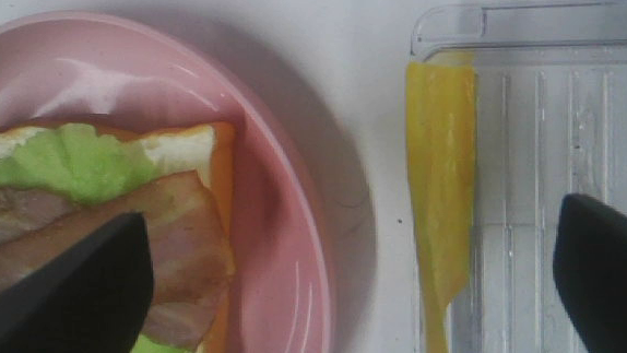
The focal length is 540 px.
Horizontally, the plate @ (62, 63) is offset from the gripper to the left.
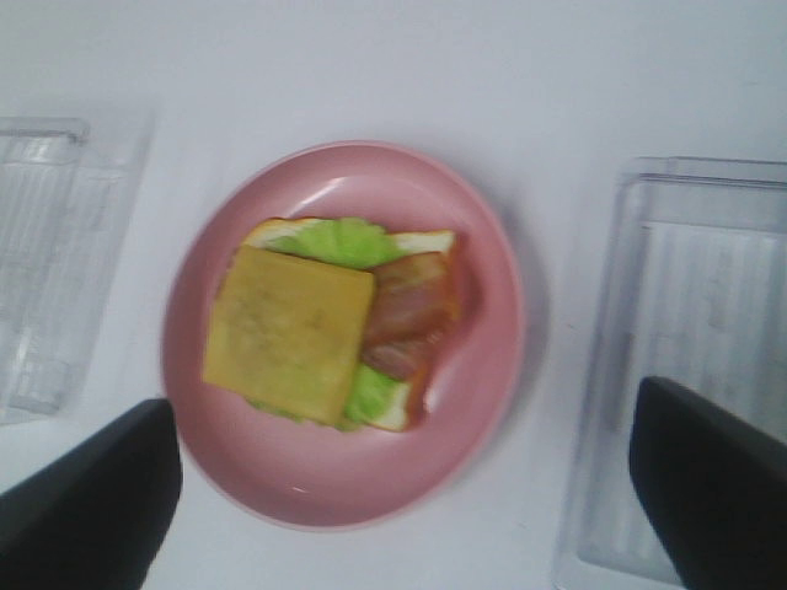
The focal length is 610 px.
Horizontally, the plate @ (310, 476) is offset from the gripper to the left.
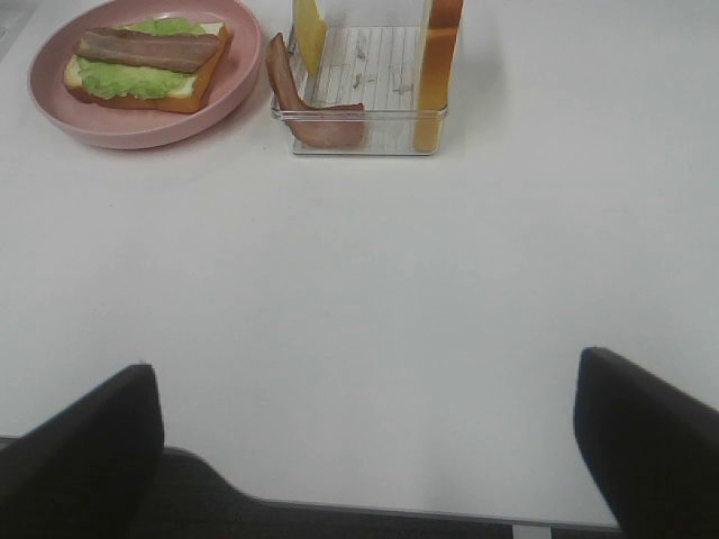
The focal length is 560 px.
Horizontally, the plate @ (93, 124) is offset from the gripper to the left.
